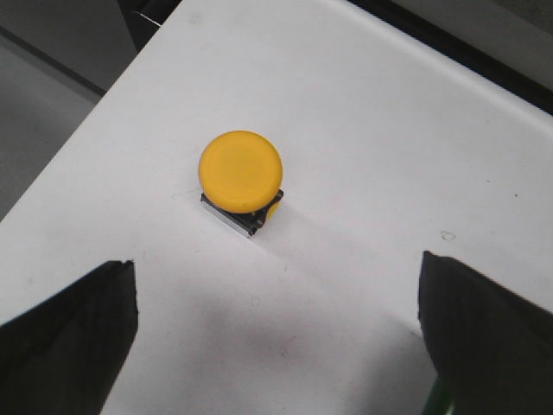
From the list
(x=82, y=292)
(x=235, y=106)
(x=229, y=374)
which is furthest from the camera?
(x=235, y=106)

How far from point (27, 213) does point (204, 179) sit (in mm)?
130

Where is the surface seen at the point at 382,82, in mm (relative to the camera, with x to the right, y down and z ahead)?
(73, -75, 298)

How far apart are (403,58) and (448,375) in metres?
0.25

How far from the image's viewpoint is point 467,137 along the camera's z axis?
29.1 centimetres

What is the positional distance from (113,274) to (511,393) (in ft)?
0.29

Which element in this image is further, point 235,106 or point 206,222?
point 235,106

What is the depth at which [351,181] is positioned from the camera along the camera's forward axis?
0.28 m

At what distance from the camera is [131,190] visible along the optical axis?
260 mm

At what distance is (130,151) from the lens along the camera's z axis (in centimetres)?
26.7

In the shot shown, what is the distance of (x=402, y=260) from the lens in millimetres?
263

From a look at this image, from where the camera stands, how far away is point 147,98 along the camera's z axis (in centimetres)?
27.8

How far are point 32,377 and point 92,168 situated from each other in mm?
214

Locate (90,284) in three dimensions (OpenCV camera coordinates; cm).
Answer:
(-4.3, 2.2, 9.9)

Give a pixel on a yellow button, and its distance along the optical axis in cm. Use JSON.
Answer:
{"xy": [240, 173], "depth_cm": 19.2}

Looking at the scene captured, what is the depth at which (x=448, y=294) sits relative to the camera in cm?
9.6

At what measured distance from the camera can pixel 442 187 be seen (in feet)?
0.92

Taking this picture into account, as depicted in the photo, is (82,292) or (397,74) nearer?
(82,292)
